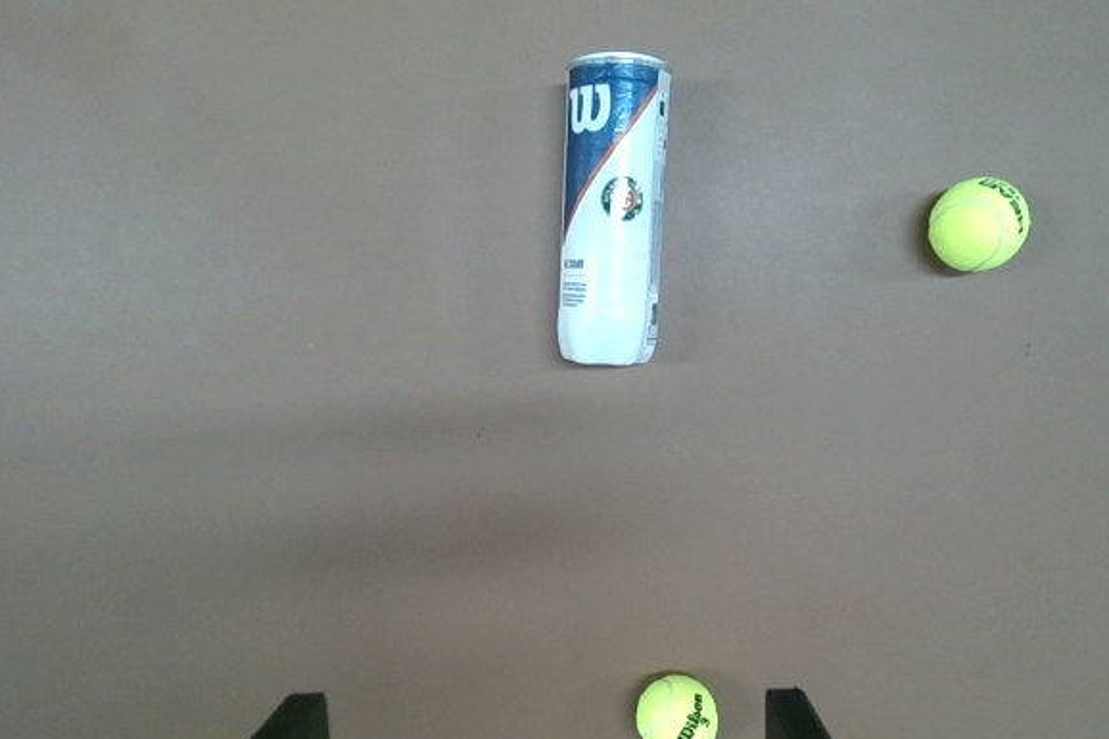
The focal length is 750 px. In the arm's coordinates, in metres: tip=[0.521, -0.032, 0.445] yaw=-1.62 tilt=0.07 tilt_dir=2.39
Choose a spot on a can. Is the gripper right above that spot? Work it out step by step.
Can: at (616, 139)
Spot straight below the gripper: (603, 410)
Error right in the image ≈ 0.012 m
Error up in the image ≈ 0.196 m
Image right, in the arm's axes = (cos(yaw), sin(yaw)) = (cos(-1.62), sin(-1.62)) = (-0.049, -0.999)
Image up, in the arm's axes = (-sin(yaw), cos(yaw)) = (0.999, -0.049)
Move = error right × image right + error up × image up = 0.012 × (-0.049, -0.999) + 0.196 × (0.999, -0.049) = (0.195, -0.022) m
New position = tip + move = (0.521, -0.032) + (0.195, -0.022) = (0.716, -0.054) m
Length of the move = √(0.195² + (-0.022)²) = 0.196 m
Lined up (within 0.02 m)? 0.196 ≥ 0.02, so no
